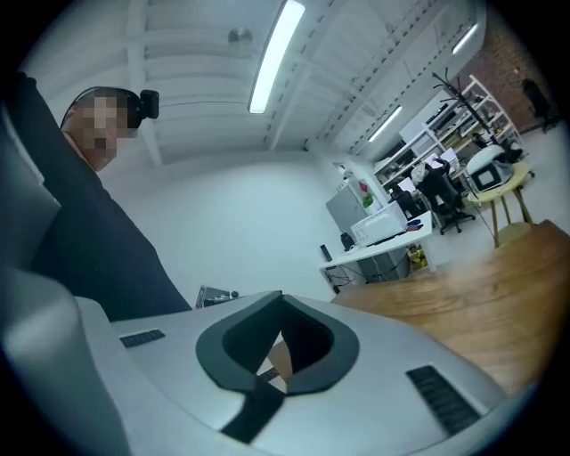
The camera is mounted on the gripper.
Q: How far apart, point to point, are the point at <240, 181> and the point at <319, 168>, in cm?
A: 156.7cm
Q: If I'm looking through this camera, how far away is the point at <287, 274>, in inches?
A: 56.2in
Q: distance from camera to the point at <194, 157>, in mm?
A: 1635mm
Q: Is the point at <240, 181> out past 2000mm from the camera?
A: nope
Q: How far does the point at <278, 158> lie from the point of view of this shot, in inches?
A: 84.6in
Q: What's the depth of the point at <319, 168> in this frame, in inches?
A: 96.3in
